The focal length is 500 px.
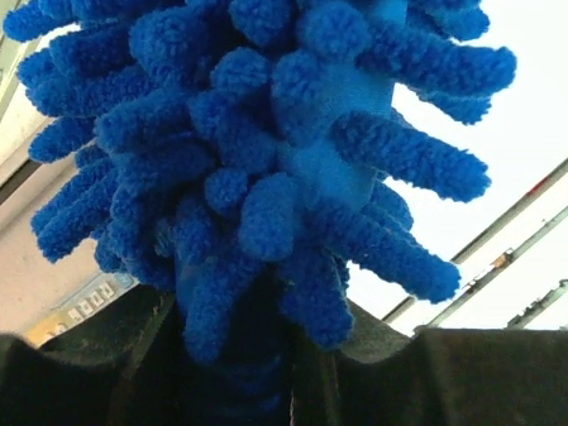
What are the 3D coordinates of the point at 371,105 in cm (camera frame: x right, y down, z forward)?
(1.4, -1.8, 8.2)

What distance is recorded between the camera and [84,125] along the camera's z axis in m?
0.095

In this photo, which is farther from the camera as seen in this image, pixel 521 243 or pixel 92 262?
pixel 92 262

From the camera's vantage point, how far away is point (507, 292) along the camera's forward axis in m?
0.281

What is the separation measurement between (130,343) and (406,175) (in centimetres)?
4.9

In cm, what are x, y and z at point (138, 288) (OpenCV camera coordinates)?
(-3.1, 1.6, 10.3)

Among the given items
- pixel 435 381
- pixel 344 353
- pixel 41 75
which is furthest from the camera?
pixel 41 75

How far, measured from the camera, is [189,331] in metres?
0.087

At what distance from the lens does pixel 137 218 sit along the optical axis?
0.083m

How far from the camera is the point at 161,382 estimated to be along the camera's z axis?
0.257 feet

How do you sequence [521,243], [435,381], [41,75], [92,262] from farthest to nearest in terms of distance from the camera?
[92,262] → [521,243] → [41,75] → [435,381]

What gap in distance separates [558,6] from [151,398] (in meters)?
0.283

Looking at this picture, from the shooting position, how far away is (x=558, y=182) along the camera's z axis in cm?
27.2

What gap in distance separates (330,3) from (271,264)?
4.3 cm

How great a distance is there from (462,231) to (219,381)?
0.217 m

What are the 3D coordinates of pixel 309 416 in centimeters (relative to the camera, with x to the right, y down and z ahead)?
(0.4, 3.3, 8.3)

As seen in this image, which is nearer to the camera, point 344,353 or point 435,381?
point 435,381

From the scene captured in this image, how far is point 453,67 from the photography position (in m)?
0.071

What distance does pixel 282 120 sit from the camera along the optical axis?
2.90 inches

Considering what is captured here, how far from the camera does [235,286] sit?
0.275 ft

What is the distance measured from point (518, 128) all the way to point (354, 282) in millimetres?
119

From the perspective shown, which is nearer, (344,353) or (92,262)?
(344,353)

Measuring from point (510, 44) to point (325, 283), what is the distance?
23.7 centimetres
